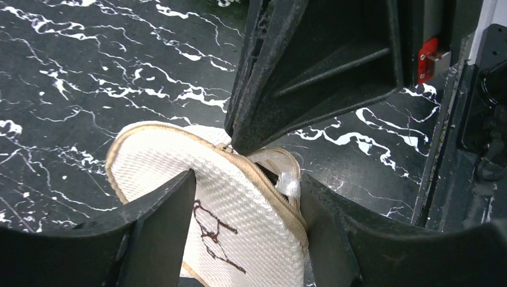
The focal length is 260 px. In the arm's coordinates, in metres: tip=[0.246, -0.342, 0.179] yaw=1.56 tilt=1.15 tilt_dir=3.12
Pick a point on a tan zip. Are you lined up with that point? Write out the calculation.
Tan zip: pixel (289, 213)
Going straight down, the gripper lands at: (245, 178)
Error right in the picture ~ 0.020 m
Error up in the picture ~ -0.020 m
Picture right, in the arm's axes = (cos(yaw), sin(yaw)) = (cos(1.56), sin(1.56)) = (0.011, 1.000)
Picture up, in the arm's axes = (-sin(yaw), cos(yaw)) = (-1.000, 0.011)
Move = error right * picture right + error up * picture up = 0.020 * (0.011, 1.000) + (-0.020) * (-1.000, 0.011) = (0.020, 0.020) m
Target = tip + move = (0.246, -0.342) + (0.020, 0.020) = (0.266, -0.322) m
Length of the move = sqrt(0.020**2 + 0.020**2) = 0.028 m
Lined up (within 0.02 m)? 0.028 >= 0.02, so no
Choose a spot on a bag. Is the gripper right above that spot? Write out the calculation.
Bag: pixel (265, 249)
Going straight down, the gripper lands at: (245, 178)
Error right in the picture ~ 0.010 m
Error up in the picture ~ -0.037 m
Picture right, in the arm's axes = (cos(yaw), sin(yaw)) = (cos(1.56), sin(1.56)) = (0.011, 1.000)
Picture up, in the arm's axes = (-sin(yaw), cos(yaw)) = (-1.000, 0.011)
Move = error right * picture right + error up * picture up = 0.010 * (0.011, 1.000) + (-0.037) * (-1.000, 0.011) = (0.037, 0.010) m
Target = tip + move = (0.246, -0.342) + (0.037, 0.010) = (0.283, -0.332) m
Length of the move = sqrt(0.037**2 + 0.010**2) = 0.038 m
Lined up (within 0.02 m)? 0.038 >= 0.02, so no
